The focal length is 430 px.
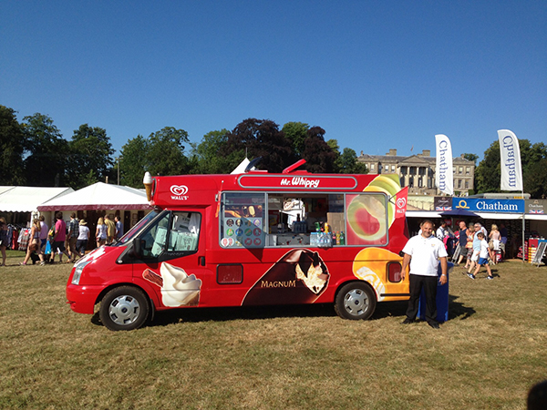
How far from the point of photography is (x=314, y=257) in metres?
7.38

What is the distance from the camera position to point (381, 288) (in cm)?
753

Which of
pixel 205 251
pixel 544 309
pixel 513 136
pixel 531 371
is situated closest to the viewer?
pixel 531 371

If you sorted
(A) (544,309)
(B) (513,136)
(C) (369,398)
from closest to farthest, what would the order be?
(C) (369,398) → (A) (544,309) → (B) (513,136)

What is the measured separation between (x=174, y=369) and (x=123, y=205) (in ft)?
57.0

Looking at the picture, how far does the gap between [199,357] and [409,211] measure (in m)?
19.0

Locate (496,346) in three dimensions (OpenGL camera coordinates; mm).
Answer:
(3226, -2052, -6293)

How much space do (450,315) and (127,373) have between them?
5.96 metres

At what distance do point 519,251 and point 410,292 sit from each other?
16.4 m

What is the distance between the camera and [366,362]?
5559 mm

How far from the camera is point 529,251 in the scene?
19.0m

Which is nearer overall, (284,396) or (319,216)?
(284,396)

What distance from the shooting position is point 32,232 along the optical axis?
1518 centimetres

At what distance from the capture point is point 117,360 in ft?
18.2

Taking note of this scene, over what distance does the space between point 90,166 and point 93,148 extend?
365 centimetres

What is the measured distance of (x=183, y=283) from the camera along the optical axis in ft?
22.9

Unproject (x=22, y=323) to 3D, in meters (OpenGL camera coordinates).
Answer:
(-4.24, -2.01, -7.34)

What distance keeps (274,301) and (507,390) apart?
142 inches

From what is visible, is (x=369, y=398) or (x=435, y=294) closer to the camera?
(x=369, y=398)

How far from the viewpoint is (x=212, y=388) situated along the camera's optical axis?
15.3 feet

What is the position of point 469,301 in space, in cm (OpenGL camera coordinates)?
(441, -216, -976)

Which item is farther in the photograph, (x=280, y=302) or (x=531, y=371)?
(x=280, y=302)

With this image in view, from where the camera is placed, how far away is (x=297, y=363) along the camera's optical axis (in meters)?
5.47
